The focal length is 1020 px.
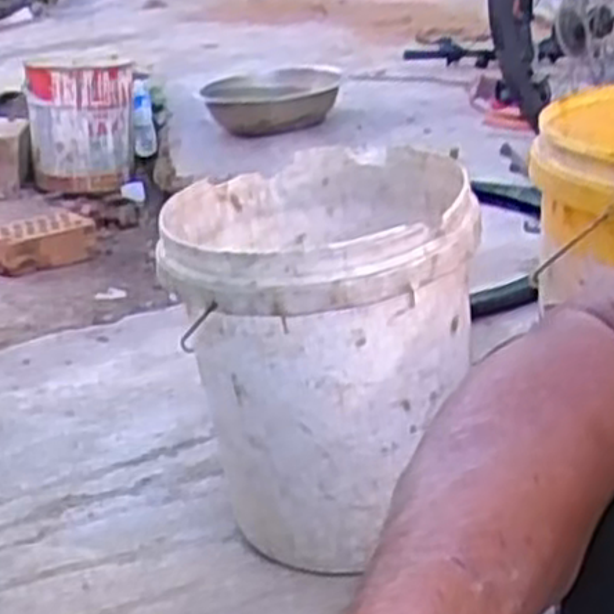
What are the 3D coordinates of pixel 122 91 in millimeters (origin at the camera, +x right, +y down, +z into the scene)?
(-443, -515, 2462)

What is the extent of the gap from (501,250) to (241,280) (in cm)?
81.1

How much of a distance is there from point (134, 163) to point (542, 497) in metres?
2.336

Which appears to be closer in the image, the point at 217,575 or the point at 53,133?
the point at 217,575

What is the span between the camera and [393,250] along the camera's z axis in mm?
855

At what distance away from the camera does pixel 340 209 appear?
3.689ft

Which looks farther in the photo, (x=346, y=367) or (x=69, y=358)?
(x=69, y=358)

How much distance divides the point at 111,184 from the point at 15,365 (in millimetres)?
1115

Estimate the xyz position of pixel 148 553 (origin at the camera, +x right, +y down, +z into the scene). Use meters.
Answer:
(-0.169, 0.264, 1.077)

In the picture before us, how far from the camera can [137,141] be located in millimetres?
2555

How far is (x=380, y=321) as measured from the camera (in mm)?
882

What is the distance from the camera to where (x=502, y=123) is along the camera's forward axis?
225.2 centimetres

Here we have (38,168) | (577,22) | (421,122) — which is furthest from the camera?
(38,168)

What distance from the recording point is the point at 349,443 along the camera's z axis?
937 millimetres

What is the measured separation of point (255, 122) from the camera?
228.4 centimetres

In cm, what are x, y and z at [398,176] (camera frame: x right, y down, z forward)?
(9.3, -13.3, 106.0)

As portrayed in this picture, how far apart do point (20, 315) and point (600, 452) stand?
1671mm

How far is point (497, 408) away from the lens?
0.367 m

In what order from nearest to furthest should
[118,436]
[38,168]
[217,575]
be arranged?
[217,575]
[118,436]
[38,168]

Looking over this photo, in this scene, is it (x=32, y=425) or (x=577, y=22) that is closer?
(x=32, y=425)

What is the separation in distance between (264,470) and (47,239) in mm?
1274

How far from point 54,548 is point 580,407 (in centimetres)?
86.6

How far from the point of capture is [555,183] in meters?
0.937
